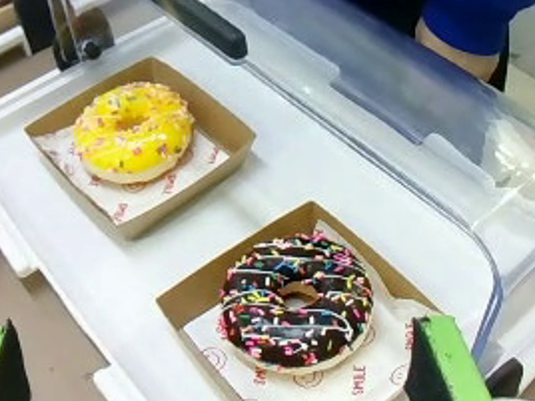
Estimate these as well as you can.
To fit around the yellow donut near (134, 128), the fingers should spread 9.4 cm.
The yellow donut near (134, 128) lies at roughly 55.3 cm from the camera.
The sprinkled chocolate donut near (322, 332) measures 9.3 cm across.
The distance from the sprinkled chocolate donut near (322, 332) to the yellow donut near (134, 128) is 22.8 cm.
